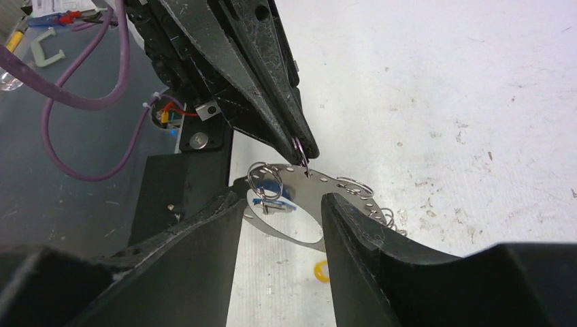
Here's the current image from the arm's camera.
the depth at the point at (209, 181) in cm?
Answer:
About 42.4 cm.
So is the point at (435, 41) further from the camera than 70 cm, would you say?
Answer:
No.
distance from camera to the point at (286, 305) in cm?
Answer:
About 33.5 cm.
The point at (307, 239) is further than the point at (195, 67) by how much in cm?
Answer:
About 17.5 cm.
I want to know how far the point at (432, 300) is from the camera. Answer in cm.
Answer:
About 4.7 cm.
Depth to the point at (529, 34), please. Answer in cm.
Answer:
About 44.5 cm.
Between the point at (195, 67) and the point at (435, 41), how far is it in cm?
Answer:
About 43.2 cm.
